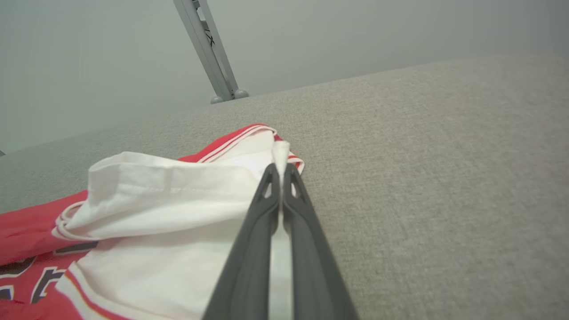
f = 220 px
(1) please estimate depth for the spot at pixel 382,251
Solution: 11.8 centimetres
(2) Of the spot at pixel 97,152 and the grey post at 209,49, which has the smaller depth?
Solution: the spot at pixel 97,152
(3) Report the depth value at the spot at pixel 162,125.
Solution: 30.2 centimetres
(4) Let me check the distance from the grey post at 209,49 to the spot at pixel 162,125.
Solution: 32.5 centimetres
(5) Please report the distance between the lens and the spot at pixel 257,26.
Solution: 50.2 centimetres
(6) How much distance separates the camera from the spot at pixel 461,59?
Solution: 27.3 centimetres
